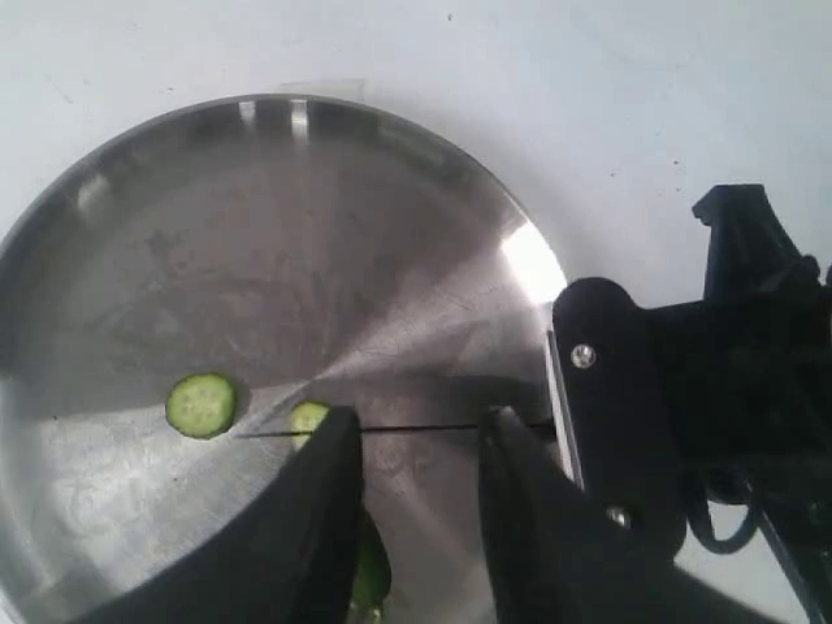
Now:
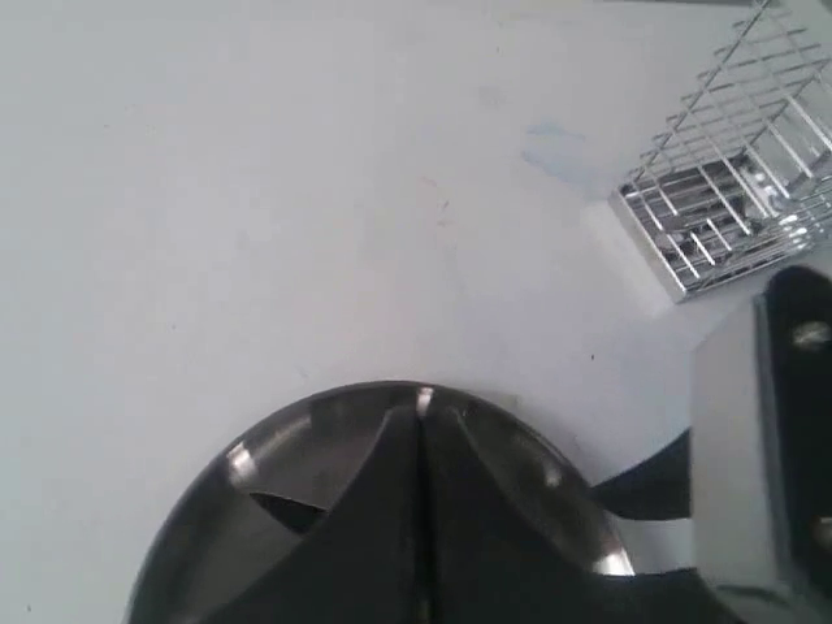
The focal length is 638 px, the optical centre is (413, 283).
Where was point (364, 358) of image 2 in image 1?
[163, 67]
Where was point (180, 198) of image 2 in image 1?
out of view
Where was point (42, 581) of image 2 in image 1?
out of view
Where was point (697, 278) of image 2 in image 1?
out of view
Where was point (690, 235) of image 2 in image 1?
out of view
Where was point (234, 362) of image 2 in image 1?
out of view
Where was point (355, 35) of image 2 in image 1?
out of view
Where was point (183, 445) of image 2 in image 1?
out of view
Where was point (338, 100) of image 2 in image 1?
out of view
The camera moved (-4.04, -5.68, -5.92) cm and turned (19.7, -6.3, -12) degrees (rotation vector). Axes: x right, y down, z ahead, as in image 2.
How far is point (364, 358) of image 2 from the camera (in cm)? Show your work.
Match in image 1: (163, 67)
Lens distortion: small
Without the rotation = (163, 67) rotated by (-19.7, 6.3, 12) degrees = (277, 261)
Shift in y = 261 - 358 = -97 px
Pixels from centre = 261 - 283 = -22 px
Depth = (focal length * move down - pixels from centre * move ahead) / shift = (638 * (-5.68) - (-22) * (-5.92)) / (-97) = (-3623.84 - 130.24) / (-97) = -3754.08 / (-97) = 38.7 cm
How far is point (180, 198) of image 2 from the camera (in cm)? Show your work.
Match in image 1: out of view, so can't triangulate
Depth by eye: about 43.3 cm
